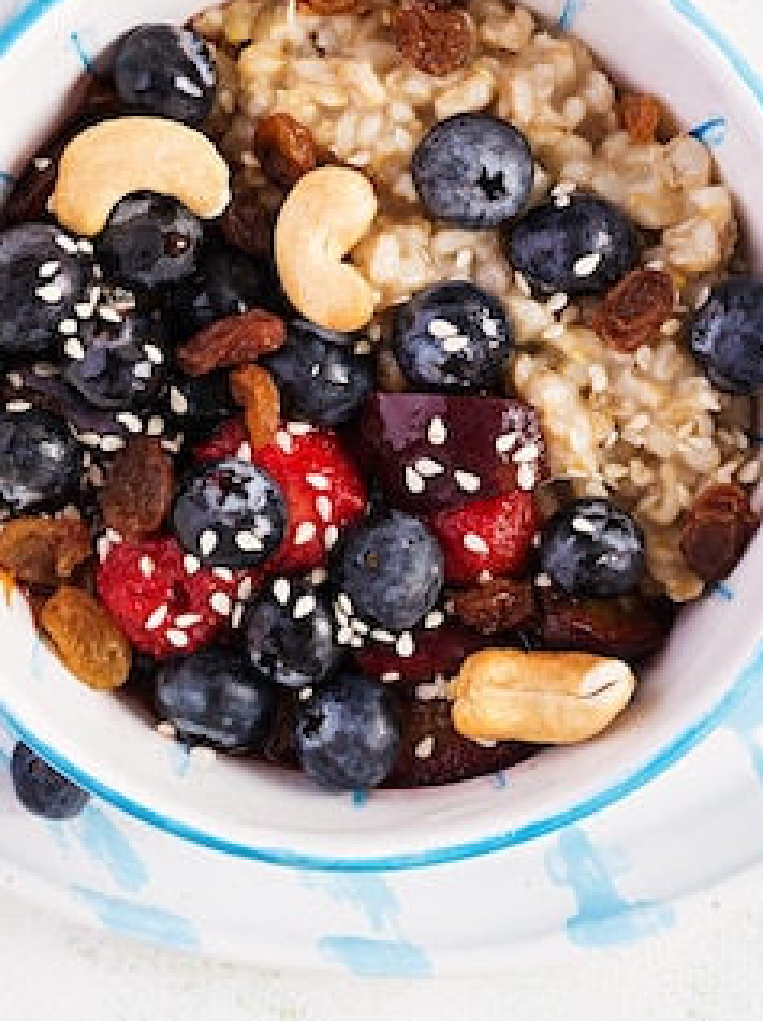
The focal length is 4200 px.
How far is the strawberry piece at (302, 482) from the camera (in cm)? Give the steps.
Edge pixels: (235, 417), (326, 562)
Real span ~ 2.5 cm
Span in the image = sqrt((326 - 235)**2 + (562 - 417)**2) = 171 px
Distance from the camera = focal length * real span / span in the image = 4200 * 2.5 / 171 = 61.4 cm
